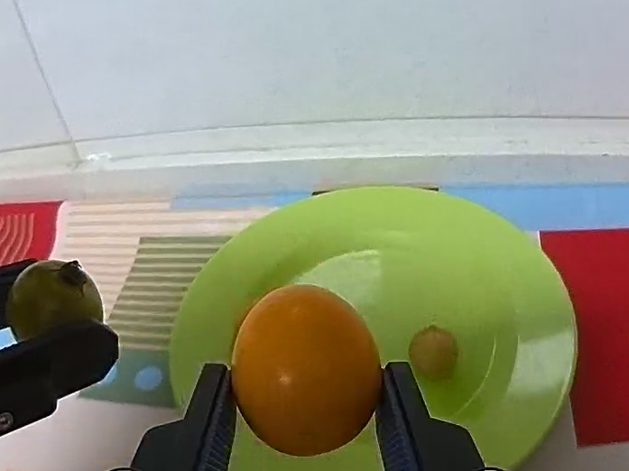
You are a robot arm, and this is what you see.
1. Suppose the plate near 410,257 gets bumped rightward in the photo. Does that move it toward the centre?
No
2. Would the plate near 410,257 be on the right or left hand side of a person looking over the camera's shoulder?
Right
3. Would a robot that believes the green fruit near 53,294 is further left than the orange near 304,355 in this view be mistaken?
No
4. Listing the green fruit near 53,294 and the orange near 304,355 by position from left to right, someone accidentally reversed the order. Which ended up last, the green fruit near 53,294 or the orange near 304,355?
The green fruit
